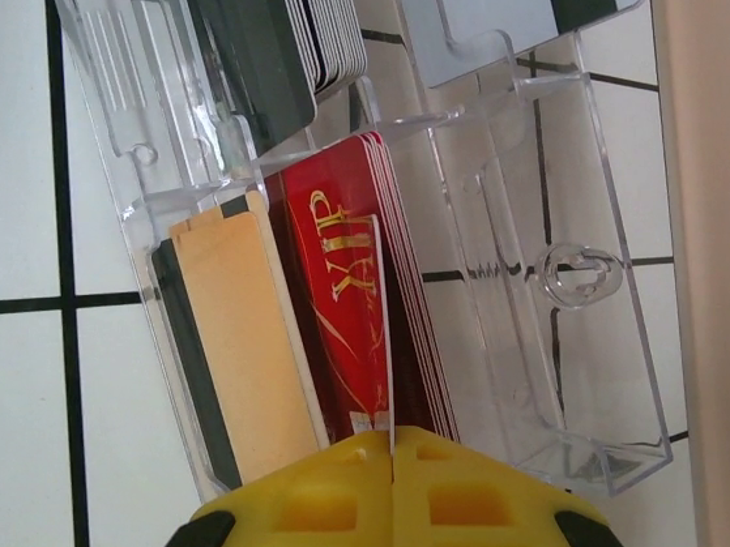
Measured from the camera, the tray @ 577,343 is 251 millimeters away.
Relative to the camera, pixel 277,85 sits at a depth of 118 millimeters.
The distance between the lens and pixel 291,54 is 111 millimeters.
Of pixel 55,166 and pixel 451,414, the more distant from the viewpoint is pixel 55,166.
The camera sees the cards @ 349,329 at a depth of 133 millimeters.
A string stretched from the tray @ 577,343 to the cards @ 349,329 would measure 162 millimeters.
